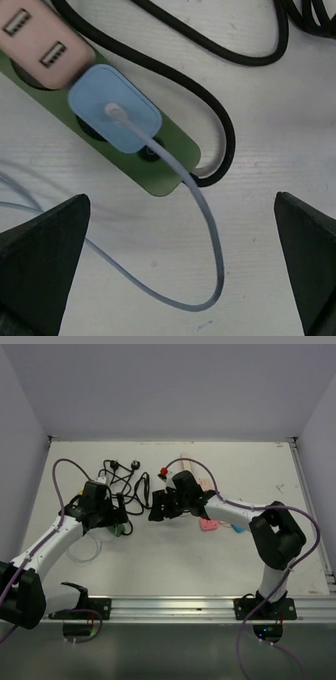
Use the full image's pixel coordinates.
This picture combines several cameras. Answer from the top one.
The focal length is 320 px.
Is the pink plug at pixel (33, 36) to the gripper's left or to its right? left
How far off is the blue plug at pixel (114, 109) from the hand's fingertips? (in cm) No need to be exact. about 5 cm
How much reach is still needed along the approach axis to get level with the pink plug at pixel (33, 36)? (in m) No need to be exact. about 0.04 m
